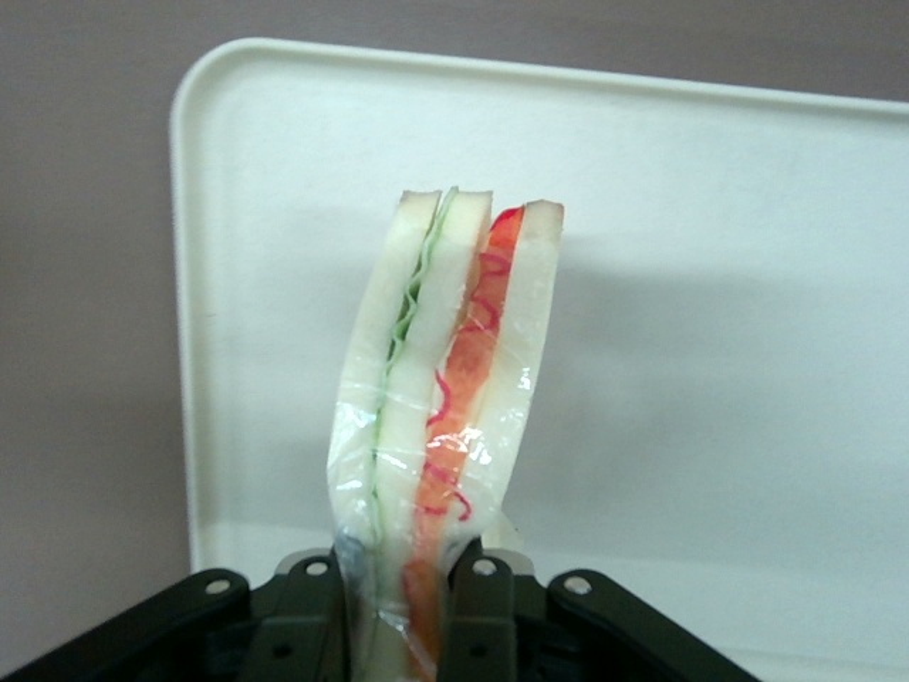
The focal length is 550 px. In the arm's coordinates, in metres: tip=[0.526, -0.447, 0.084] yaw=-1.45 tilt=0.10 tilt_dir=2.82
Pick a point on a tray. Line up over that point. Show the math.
Tray: pixel (715, 458)
Spot straight below the gripper: (417, 524)
Gap right in the picture ≈ 0.119 m
Gap up in the picture ≈ -0.013 m (measured in the arm's xy plane; from this camera angle, the point appears above the landing spot)
Picture right, in the arm's axes = (cos(yaw), sin(yaw)) = (cos(-1.45), sin(-1.45)) = (0.121, -0.993)
Picture up, in the arm's axes = (-sin(yaw), cos(yaw)) = (0.993, 0.121)
Move = gap right · picture right + gap up · picture up = 0.119 · (0.121, -0.993) + (-0.013) · (0.993, 0.121) = (0.001, -0.120) m
New position = tip + move = (0.526, -0.447) + (0.001, -0.120) = (0.527, -0.567) m
Length of the move = √(0.001² + (-0.120)²) = 0.120 m
Lined up before moving (within 0.02 m)? 0.120 ≥ 0.02, so no
